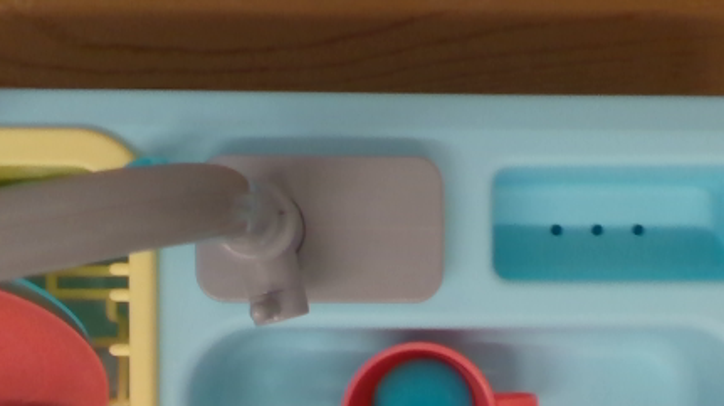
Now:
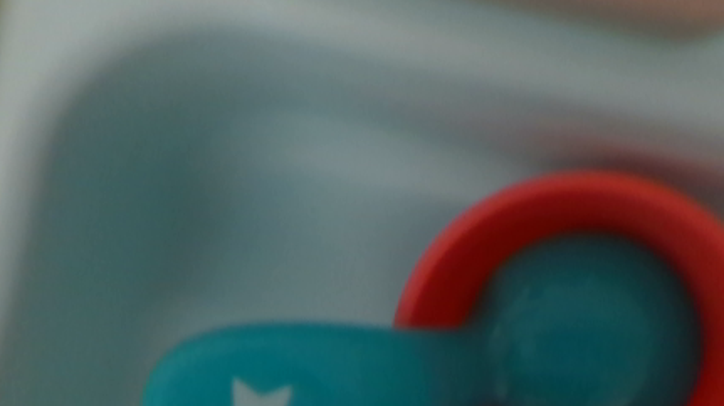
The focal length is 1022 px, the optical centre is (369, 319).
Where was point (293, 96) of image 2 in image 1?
[270, 333]
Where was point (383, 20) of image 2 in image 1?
[309, 317]
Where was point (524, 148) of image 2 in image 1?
[376, 332]
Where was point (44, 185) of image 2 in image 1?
out of view
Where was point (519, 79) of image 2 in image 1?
[365, 324]
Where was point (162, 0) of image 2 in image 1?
[223, 330]
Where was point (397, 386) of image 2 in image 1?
out of view
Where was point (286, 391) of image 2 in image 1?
out of view
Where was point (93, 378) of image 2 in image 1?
out of view
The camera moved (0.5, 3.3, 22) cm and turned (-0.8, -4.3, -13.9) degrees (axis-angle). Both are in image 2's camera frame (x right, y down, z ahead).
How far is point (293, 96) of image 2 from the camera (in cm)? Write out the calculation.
Same point in image 1: (270, 333)
Lens distortion: small
Without the rotation = (270, 333) rotated by (0.8, 4.3, 13.9) degrees = (348, 304)
Parallax in y = 304 − 96 = 208 px
Pixels from centre = 304 − 319 = -15 px
Depth = (focal length × move down − pixels from centre × move ahead) ÷ parallax = (1022 × 3.3 − (-15) × 22) ÷ 208 = (3372.6 − (-330)) ÷ 208 = 3702.6 ÷ 208 = 17.8 cm
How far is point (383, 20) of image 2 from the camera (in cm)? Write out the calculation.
Same point in image 1: (309, 317)
Lens distortion: small
Without the rotation = (309, 317) rotated by (0.8, 4.3, 13.9) degrees = (389, 298)
Parallax in y = 298 − 20 = 278 px
Pixels from centre = 298 − 319 = -21 px
Depth = (focal length × move down − pixels from centre × move ahead) ÷ parallax = (1022 × 3.3 − (-21) × 22) ÷ 278 = (3372.6 − (-462)) ÷ 278 = 3834.6 ÷ 278 = 13.8 cm
